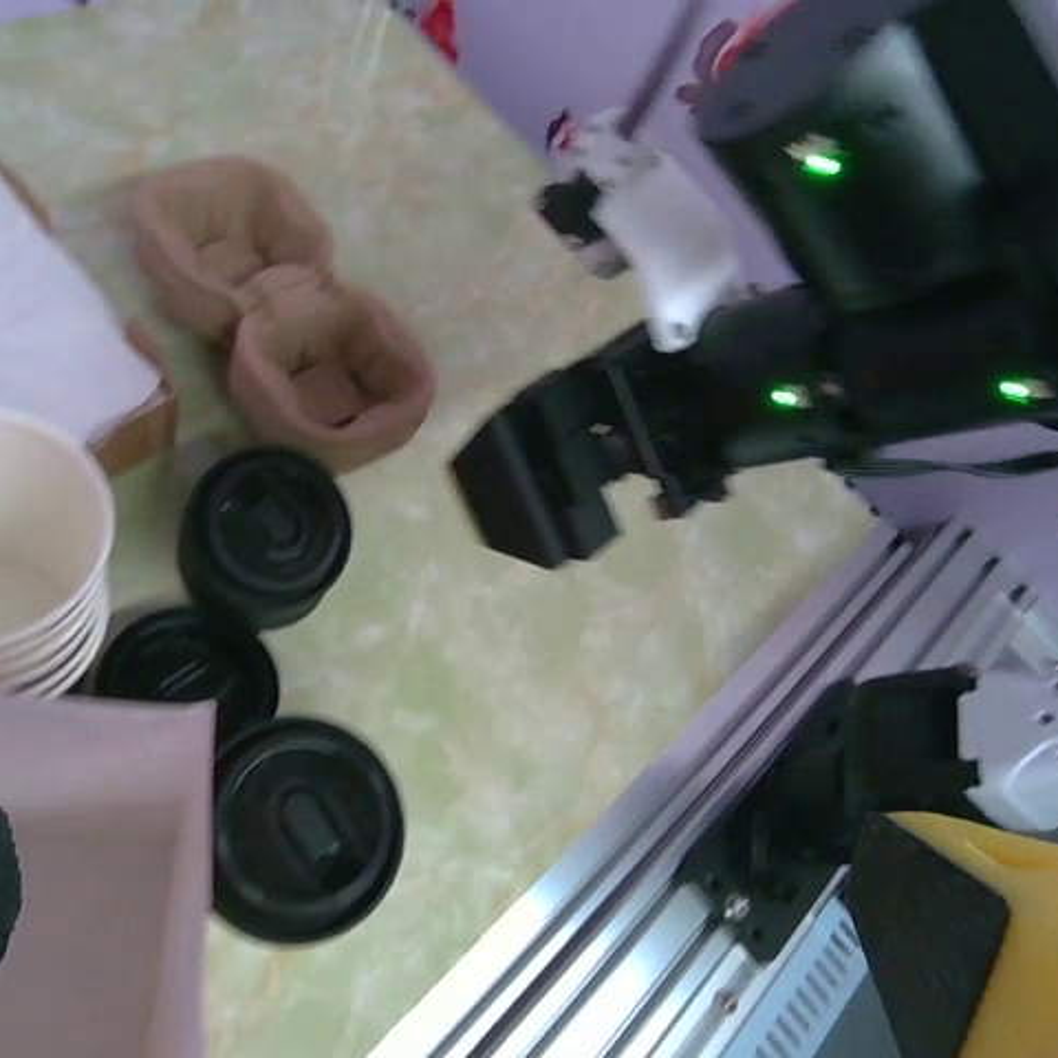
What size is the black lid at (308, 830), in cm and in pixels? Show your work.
Physical size: about 8.5 cm
Edge pixels: (308, 719), (308, 942)
Apparent size = 942 - 719 = 223 px
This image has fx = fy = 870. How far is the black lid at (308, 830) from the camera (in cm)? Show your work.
Distance = focal length * physical size / apparent size = 870 * 8.5 / 223 = 33.2 cm
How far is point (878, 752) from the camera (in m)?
0.439
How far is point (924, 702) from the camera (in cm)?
43.4
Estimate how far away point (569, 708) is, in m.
0.531
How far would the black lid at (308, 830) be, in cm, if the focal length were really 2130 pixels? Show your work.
Distance = focal length * physical size / apparent size = 2130 * 8.5 / 223 = 81.2 cm
